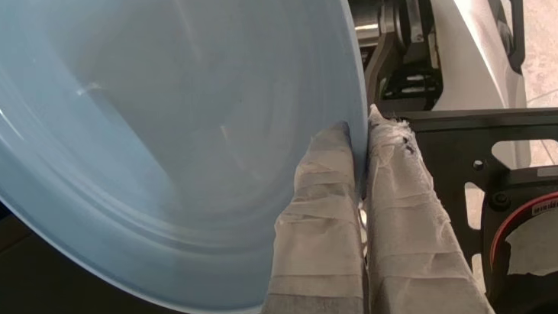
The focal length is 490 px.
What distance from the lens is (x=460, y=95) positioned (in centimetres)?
88.5

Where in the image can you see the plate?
[95,74]

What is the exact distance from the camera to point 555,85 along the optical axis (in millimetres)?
1016

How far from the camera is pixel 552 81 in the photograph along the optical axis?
3.329 feet

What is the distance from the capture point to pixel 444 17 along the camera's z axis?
0.822 meters

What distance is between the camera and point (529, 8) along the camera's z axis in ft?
3.144
